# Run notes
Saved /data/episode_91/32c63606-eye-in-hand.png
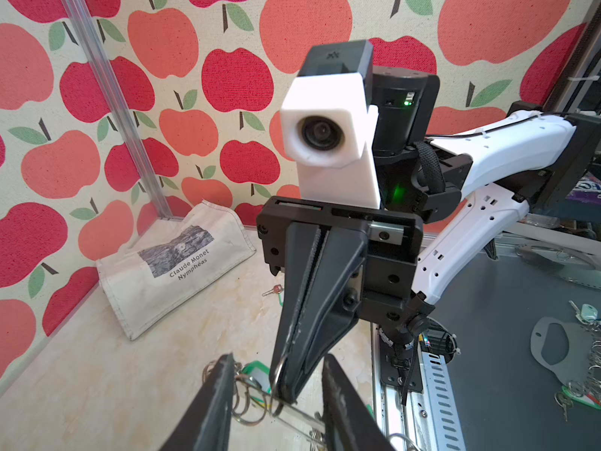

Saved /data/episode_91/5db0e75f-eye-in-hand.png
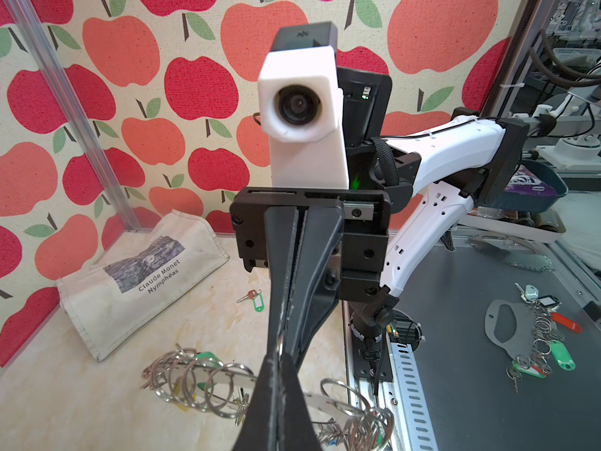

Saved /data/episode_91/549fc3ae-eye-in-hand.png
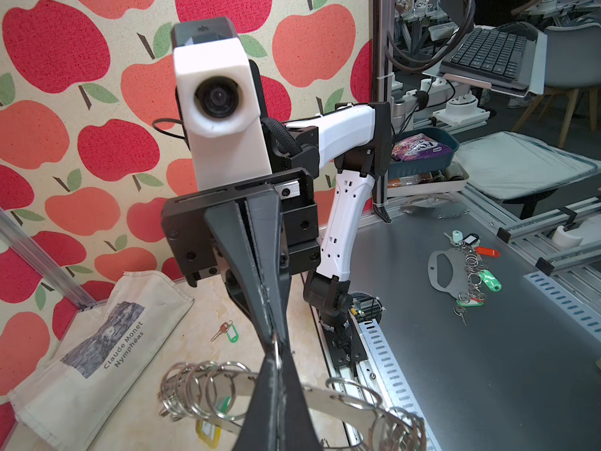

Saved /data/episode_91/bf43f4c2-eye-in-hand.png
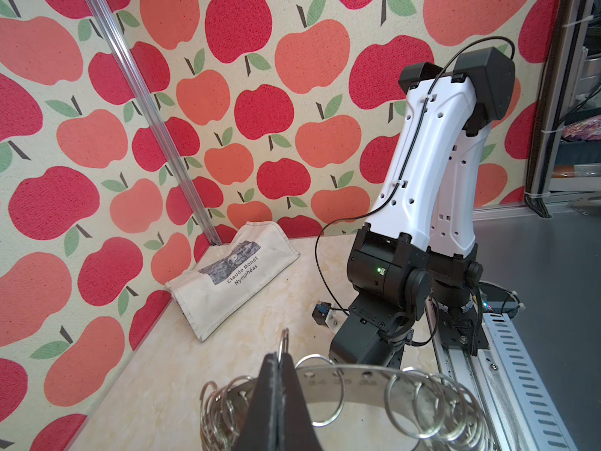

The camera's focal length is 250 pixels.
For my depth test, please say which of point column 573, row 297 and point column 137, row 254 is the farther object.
Looks like point column 137, row 254.
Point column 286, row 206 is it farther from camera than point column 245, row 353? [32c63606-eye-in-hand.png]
No
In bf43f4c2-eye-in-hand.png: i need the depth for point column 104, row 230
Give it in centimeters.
Close to 63.2 centimeters.
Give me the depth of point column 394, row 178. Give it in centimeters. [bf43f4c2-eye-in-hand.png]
Its depth is about 30.8 centimeters.
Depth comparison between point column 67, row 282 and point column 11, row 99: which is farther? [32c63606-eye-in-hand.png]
Point column 67, row 282 is deeper.
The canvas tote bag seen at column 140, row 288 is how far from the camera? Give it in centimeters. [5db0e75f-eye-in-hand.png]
The canvas tote bag seen at column 140, row 288 sits about 55.0 centimeters away.
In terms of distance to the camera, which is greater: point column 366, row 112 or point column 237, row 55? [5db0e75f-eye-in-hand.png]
Point column 237, row 55, I'd say.
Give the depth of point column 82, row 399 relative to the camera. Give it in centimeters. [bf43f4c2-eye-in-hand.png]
54.5 centimeters, roughly.
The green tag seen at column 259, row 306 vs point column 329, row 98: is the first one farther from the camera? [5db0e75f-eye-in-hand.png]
Yes
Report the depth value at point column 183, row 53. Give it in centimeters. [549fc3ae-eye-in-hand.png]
Approximately 10.5 centimeters.
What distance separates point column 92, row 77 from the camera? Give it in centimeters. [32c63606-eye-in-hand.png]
It's 60.9 centimeters away.
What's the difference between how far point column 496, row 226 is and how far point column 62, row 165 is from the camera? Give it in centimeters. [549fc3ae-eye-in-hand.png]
Point column 496, row 226 is 15.7 centimeters farther back.
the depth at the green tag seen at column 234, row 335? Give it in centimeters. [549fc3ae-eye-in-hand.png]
Maybe 60.0 centimeters.
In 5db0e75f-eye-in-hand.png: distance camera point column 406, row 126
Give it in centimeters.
Roughly 62.1 centimeters.
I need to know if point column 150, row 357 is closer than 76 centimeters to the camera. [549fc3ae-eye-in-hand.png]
Yes
